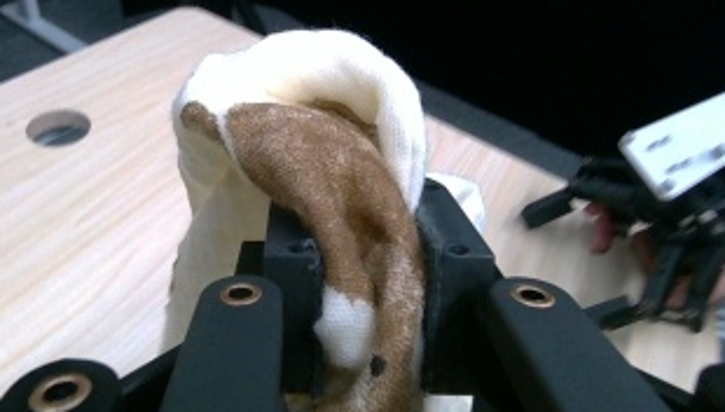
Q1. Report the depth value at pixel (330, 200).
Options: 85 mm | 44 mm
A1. 85 mm

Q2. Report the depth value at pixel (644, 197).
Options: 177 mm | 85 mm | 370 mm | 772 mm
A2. 370 mm

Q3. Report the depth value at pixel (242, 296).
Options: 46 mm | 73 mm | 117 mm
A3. 73 mm

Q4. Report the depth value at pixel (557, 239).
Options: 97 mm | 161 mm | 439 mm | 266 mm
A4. 439 mm

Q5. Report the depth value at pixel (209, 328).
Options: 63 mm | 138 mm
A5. 63 mm

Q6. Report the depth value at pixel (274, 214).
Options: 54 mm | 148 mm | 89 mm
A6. 89 mm

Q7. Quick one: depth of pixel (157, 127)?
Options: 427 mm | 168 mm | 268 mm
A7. 427 mm

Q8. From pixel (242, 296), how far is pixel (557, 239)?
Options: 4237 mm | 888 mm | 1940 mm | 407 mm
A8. 407 mm

